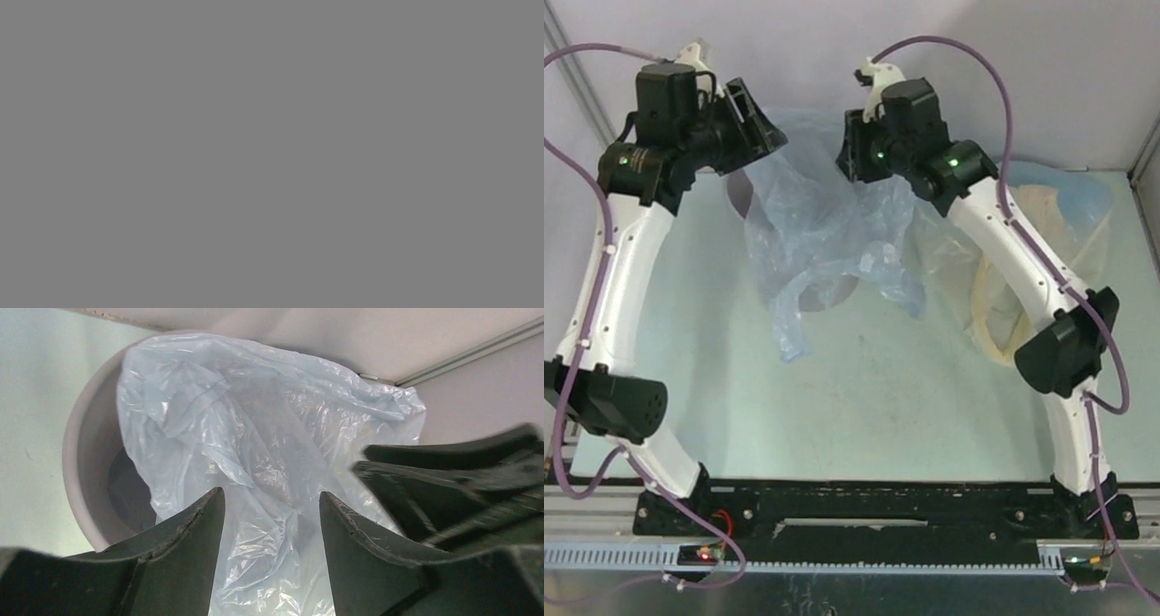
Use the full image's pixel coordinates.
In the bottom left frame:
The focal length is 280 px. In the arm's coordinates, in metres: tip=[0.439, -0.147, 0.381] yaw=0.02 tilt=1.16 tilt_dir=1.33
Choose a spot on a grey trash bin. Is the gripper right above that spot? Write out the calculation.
Grey trash bin: pixel (79, 452)
Spot straight below the gripper: (159, 512)
Error right in the image ≈ -0.098 m
Error up in the image ≈ 0.038 m
Image right, in the arm's axes = (cos(yaw), sin(yaw)) = (cos(0.02), sin(0.02)) = (1.000, 0.020)
Image up, in the arm's axes = (-sin(yaw), cos(yaw)) = (-0.020, 1.000)
Move = error right · image right + error up · image up = -0.098 · (1.000, 0.020) + 0.038 · (-0.020, 1.000) = (-0.099, 0.036) m
Goal = tip + move = (0.439, -0.147) + (-0.099, 0.036) = (0.340, -0.111) m
Distance to move = √((-0.099)² + 0.036²) = 0.105 m
Lined up (within 0.02 m)? 0.105 ≥ 0.02, so no
